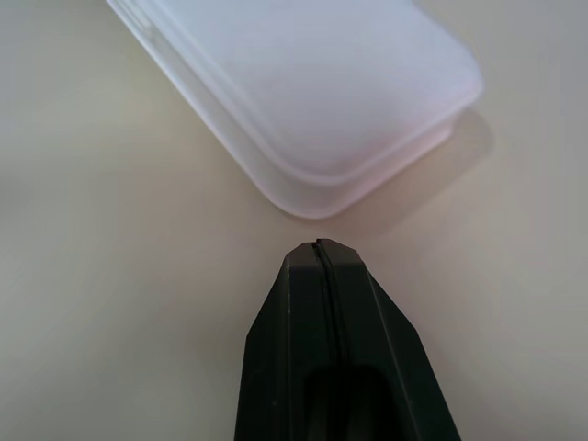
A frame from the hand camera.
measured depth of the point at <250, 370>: 6.0 centimeters
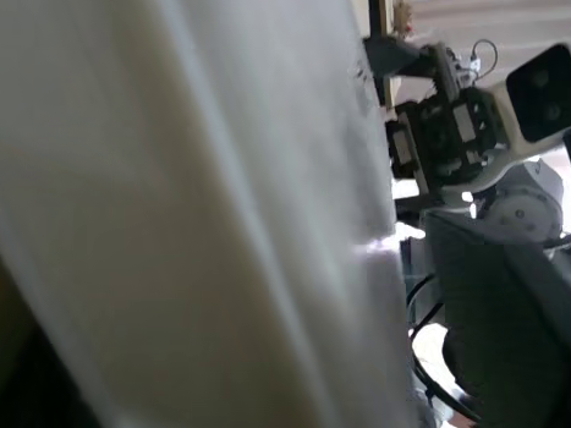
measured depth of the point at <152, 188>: 6.0 centimeters
